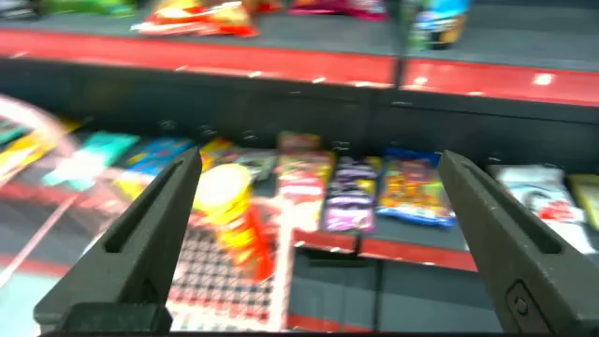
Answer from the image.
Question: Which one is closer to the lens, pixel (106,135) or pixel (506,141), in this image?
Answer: pixel (506,141)

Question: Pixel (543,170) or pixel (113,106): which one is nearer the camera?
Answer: pixel (543,170)

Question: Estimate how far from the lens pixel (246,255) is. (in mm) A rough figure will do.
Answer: 458

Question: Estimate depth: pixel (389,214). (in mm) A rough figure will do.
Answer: 710

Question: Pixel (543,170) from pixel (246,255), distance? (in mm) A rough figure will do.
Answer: 776

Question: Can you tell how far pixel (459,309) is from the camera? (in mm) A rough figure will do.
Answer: 966

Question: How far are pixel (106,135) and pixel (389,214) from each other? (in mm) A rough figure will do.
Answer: 867

